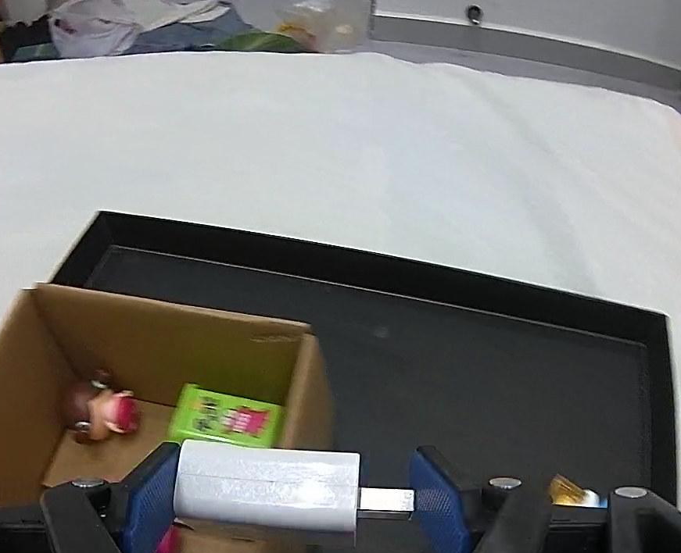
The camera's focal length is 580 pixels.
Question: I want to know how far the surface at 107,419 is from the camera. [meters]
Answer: Around 0.31 meters.

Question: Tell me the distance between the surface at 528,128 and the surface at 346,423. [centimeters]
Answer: Around 35 centimeters.

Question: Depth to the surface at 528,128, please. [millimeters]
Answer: Around 538 millimeters.

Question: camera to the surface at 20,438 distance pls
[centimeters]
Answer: Around 27 centimeters.

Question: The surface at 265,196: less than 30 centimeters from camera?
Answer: No.

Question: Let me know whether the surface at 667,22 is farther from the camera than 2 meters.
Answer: No.

